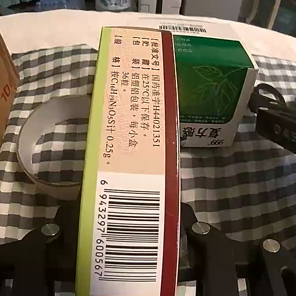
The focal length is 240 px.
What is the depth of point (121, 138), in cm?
8.4
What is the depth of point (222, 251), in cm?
6.5
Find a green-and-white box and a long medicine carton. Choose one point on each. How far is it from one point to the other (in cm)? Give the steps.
Green-and-white box: at (214, 87), depth ≈ 14.2 cm
Long medicine carton: at (132, 153), depth ≈ 8.2 cm
Difference in the image plane ≈ 6.4 cm
Depth difference = 14.2 − 8.2 = 6.0 cm
Distance = √(difference in the image plane² + depth difference²) = √(6.4² + 6.0²) = 8.8 cm
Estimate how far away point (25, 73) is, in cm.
23.4
